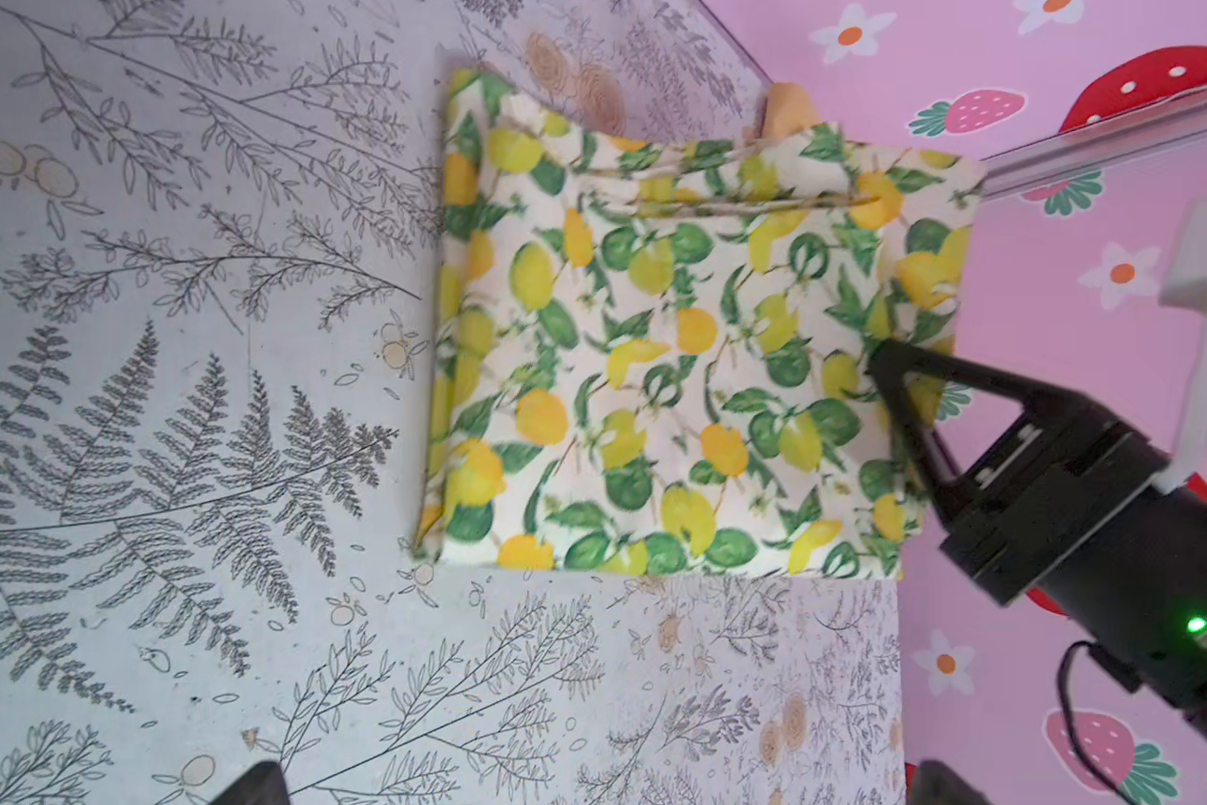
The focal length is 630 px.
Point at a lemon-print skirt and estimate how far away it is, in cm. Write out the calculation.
Pixel: (674, 288)
Edges: (648, 574), (714, 140)
Span in pixels = sqrt((714 - 648)^2 + (574 - 140)^2) = 439 px
Real span: about 19.2 cm
Distance = focal length * real span / span in pixels = 630 * 19.2 / 439 = 27.6 cm
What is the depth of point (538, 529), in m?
0.255
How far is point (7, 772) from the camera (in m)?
0.154
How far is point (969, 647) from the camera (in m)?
0.642
